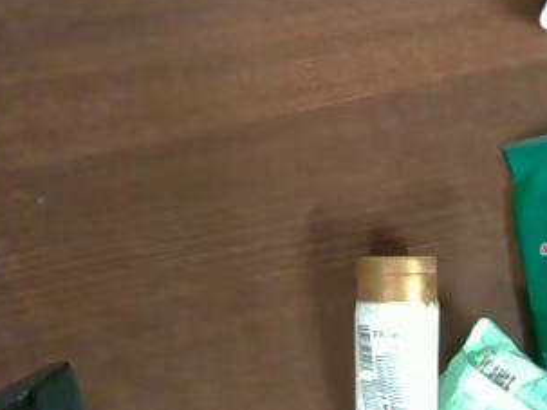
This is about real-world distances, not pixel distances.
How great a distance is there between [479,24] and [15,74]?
1.010 feet

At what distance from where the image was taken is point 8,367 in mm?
396

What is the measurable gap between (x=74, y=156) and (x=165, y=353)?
0.138 m

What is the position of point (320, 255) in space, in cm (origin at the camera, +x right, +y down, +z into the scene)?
(3.1, 3.2, 37.7)

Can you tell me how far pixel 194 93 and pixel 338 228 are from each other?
13.0 centimetres

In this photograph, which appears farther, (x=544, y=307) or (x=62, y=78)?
(x=62, y=78)

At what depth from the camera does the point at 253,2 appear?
15.66 inches

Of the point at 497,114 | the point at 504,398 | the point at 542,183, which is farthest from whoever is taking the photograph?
the point at 497,114

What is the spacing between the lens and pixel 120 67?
1.329 feet

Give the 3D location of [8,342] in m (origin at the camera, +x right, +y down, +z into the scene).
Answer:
(-0.160, 0.084, 0.398)

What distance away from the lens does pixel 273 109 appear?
390 mm

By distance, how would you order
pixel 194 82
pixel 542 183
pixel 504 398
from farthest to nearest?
pixel 194 82
pixel 542 183
pixel 504 398

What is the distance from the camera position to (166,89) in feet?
1.312

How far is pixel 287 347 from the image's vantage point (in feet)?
1.230

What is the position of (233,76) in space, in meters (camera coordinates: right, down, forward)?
(-0.025, -0.085, 0.395)

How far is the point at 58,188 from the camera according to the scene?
0.403m

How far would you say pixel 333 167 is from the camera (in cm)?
38.1

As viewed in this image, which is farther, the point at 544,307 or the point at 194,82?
the point at 194,82

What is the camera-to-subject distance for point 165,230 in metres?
0.391

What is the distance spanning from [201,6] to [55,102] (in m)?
0.113

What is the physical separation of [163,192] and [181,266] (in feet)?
0.160

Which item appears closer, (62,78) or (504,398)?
(504,398)

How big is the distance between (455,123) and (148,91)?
0.664 feet
